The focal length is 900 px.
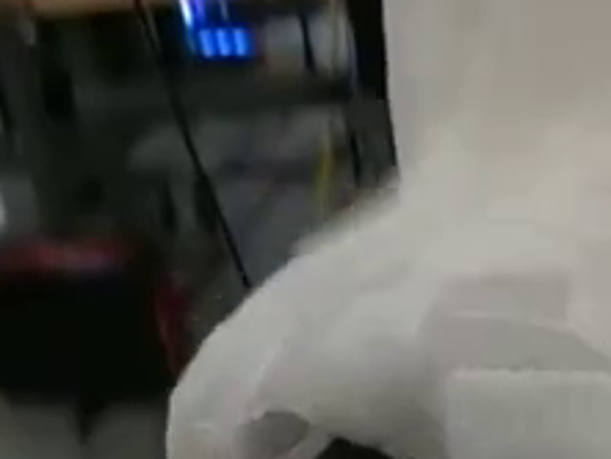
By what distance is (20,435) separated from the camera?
2.349 m

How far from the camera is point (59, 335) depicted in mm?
2353

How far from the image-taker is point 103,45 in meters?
2.593

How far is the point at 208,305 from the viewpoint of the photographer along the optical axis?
2.641m

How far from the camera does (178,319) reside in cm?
237.6

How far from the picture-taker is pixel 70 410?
7.897 ft

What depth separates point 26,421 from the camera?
240.7 centimetres

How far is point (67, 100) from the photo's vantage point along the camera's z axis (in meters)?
2.691

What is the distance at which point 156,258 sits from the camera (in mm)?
2293
